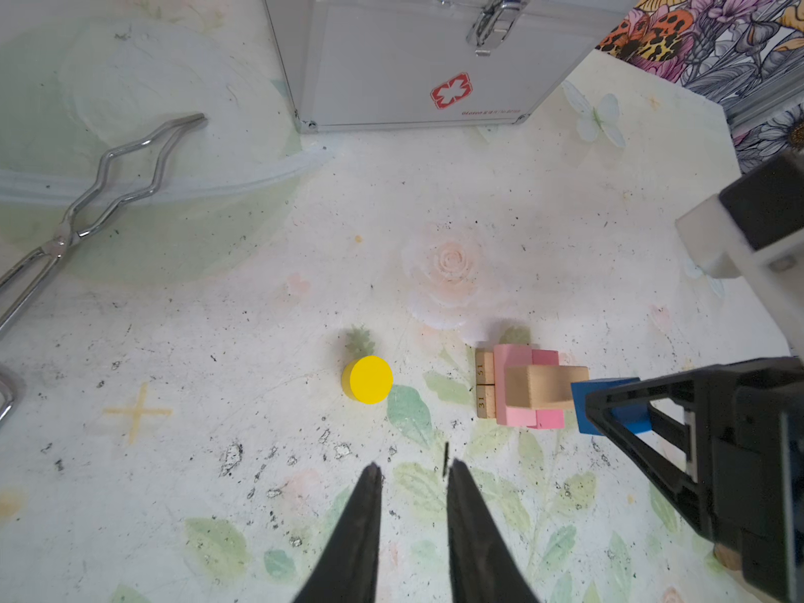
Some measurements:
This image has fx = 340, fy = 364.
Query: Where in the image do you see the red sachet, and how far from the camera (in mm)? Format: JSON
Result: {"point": null, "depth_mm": null}
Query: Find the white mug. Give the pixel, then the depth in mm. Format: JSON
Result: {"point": null, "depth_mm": null}
